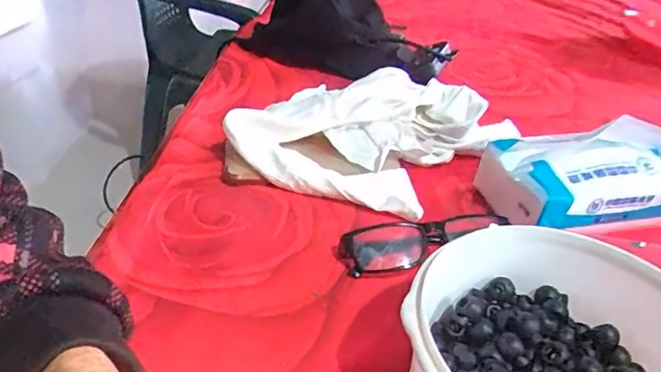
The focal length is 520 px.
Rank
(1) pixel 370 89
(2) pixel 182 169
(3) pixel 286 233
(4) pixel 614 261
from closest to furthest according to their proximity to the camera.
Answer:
1. (4) pixel 614 261
2. (3) pixel 286 233
3. (2) pixel 182 169
4. (1) pixel 370 89

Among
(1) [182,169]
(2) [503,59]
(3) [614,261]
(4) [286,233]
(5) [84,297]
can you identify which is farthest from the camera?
(2) [503,59]

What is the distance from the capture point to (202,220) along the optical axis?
40.4 cm

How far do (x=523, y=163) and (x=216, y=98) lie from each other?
0.33 meters

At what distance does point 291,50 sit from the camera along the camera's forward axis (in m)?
0.71

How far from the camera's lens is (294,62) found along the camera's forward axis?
2.281 ft

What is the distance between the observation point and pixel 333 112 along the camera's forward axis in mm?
485

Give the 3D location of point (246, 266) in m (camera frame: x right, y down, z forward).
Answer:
(-0.061, 0.058, 0.373)

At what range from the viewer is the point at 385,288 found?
367mm

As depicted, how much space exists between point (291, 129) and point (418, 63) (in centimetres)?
26.7

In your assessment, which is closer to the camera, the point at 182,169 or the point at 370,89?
the point at 182,169

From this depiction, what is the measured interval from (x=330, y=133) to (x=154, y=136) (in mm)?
696

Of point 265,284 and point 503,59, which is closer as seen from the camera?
point 265,284

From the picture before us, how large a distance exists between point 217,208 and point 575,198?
287mm

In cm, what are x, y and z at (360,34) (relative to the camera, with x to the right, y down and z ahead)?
(3.9, -20.0, 68.3)

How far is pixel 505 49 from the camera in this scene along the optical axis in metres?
0.88

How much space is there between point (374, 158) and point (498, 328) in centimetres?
22.0

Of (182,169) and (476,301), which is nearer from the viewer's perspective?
(476,301)

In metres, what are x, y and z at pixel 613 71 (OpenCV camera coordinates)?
(0.467, -0.188, 0.857)

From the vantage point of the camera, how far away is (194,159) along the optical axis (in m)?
0.48

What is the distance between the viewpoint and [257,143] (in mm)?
458

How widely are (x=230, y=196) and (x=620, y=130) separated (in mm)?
337

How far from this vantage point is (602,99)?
27.06 inches
